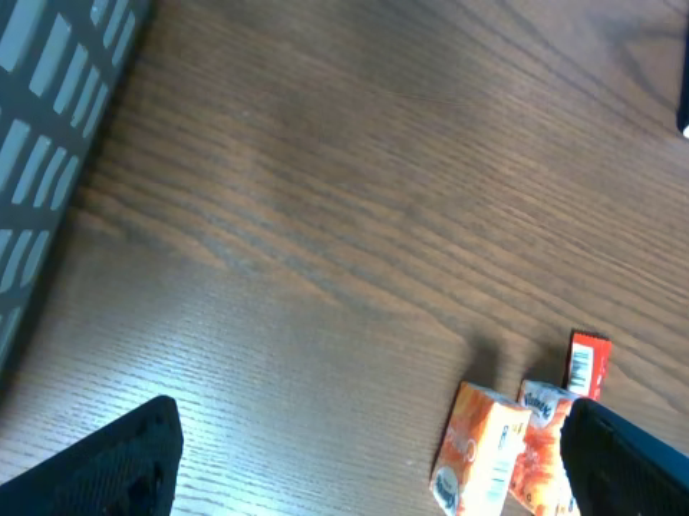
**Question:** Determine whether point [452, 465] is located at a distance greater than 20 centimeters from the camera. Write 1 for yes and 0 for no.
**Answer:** 1

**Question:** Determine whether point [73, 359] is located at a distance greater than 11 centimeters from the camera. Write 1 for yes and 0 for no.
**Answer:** 1

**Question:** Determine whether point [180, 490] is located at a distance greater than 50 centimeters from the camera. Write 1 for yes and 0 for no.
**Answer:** 0

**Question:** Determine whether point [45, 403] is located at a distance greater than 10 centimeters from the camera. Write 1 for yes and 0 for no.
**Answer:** 1

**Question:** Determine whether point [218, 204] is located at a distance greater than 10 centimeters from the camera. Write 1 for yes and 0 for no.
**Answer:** 1

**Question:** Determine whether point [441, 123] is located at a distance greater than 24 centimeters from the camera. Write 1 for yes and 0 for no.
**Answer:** 1

